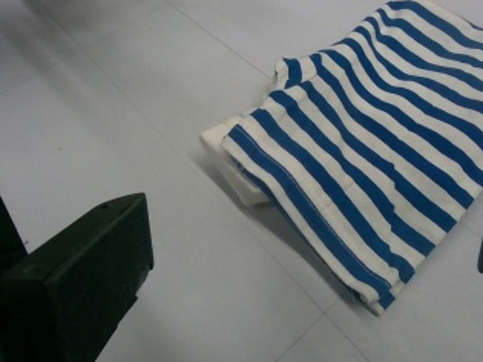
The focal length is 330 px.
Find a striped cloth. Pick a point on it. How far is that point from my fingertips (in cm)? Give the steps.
Where the fingertips would meet: pixel (309, 203), depth ≈ 11.2 cm
Striped cloth: pixel (374, 141), depth ≈ 20.5 cm
Ahead = object depth − fingertip depth = 20.5 − 11.2 = 9.3 cm
Right of the fingertips ≈ 4.8 cm
Down from the fingertips ≈ -3.2 cm
Straight-line distance = √(ahead² + right² + down²) = √(9.3² + 4.8² + (-3.2)²) = 10.9 cm
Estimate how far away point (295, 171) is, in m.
0.182
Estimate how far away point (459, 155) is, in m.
0.192
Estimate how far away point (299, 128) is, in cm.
19.9
